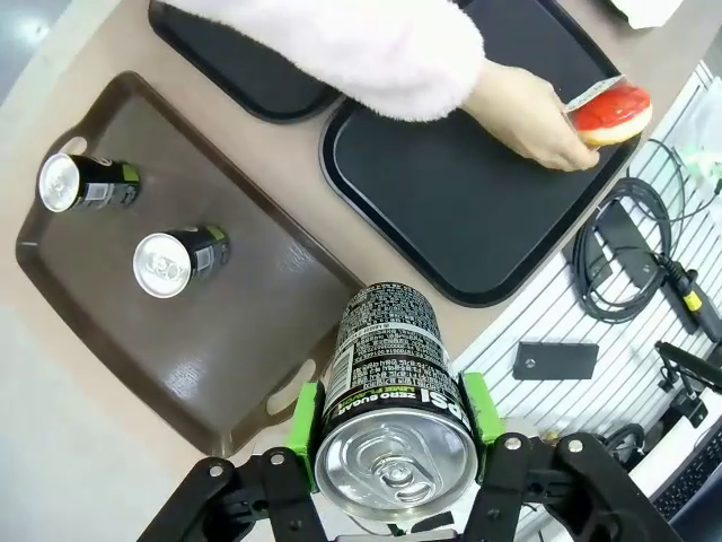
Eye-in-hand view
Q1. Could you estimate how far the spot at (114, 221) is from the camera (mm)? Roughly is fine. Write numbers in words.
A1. four hundred eight millimetres

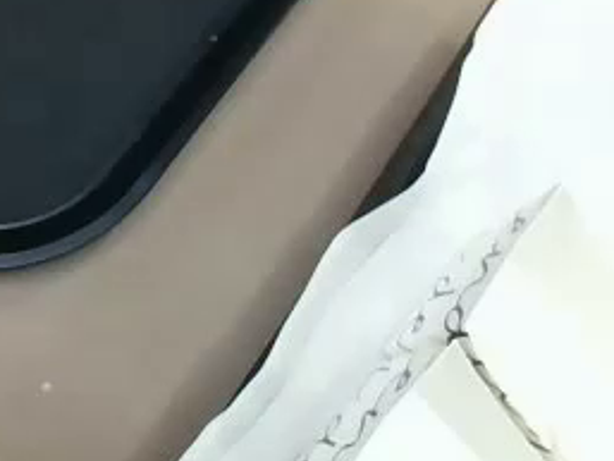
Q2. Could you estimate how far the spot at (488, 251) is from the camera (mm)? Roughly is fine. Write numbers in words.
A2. two hundred thirty-nine millimetres

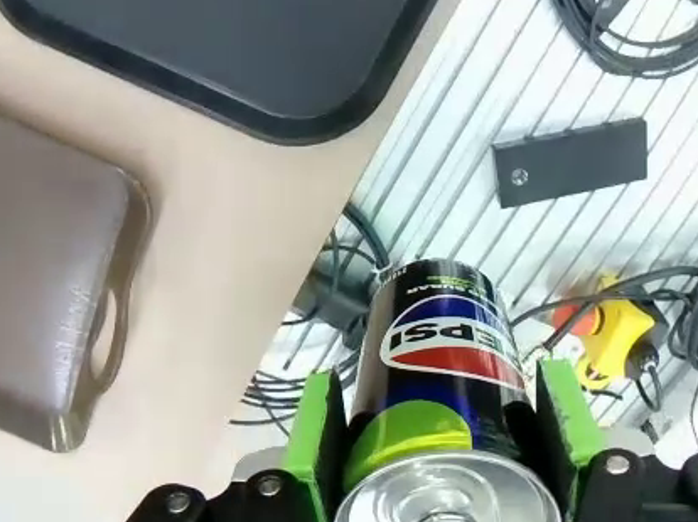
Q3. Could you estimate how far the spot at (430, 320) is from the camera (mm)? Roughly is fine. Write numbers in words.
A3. one hundred sixty-three millimetres

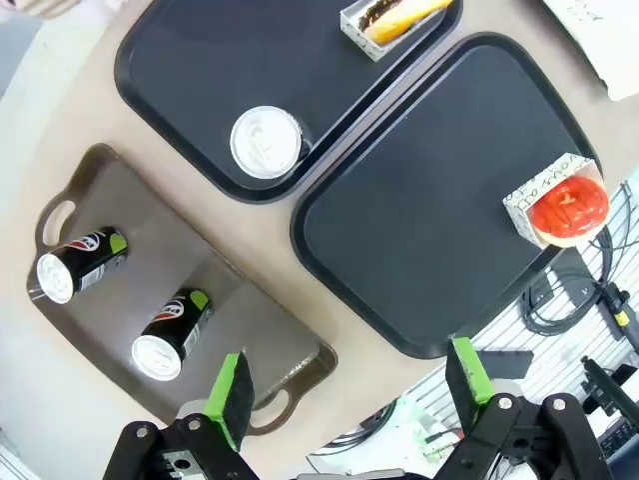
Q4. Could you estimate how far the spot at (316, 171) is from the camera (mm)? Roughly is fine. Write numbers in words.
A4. three hundred sixty-nine millimetres

